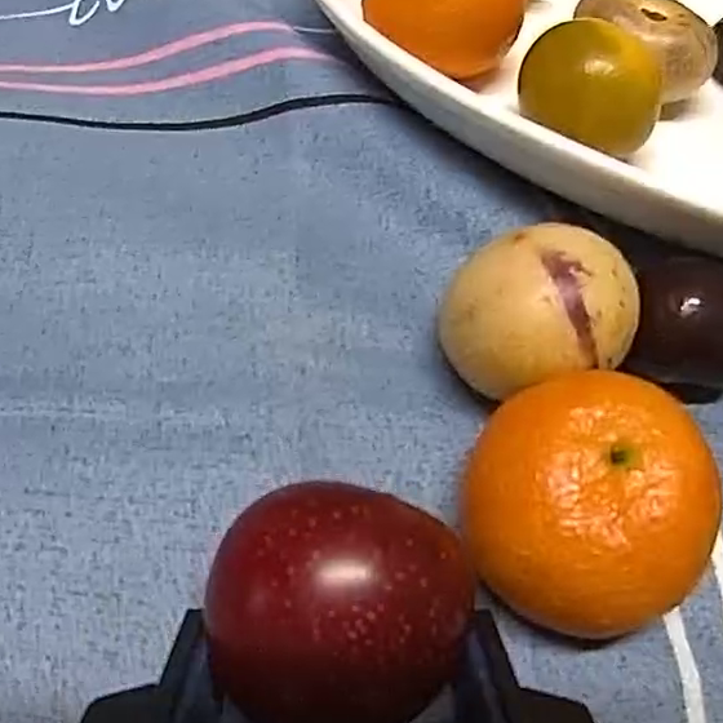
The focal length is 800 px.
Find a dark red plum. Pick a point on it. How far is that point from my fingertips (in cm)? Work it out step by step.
Where the fingertips would meet: at (331, 634), depth ≈ 13.1 cm
Dark red plum: at (338, 611), depth ≈ 9.8 cm
Forward = object depth - fingertip depth = 9.8 - 13.1 = -3.3 cm
Right of the fingertips ≈ 0.1 cm
Down from the fingertips ≈ -1.2 cm
Straight-line distance = √(forward² + right² + down²) = √((-3.3)² + 0.1² + (-1.2)²) = 3.5 cm
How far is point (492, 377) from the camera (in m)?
0.14
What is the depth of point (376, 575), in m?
0.10
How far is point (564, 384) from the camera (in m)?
0.12
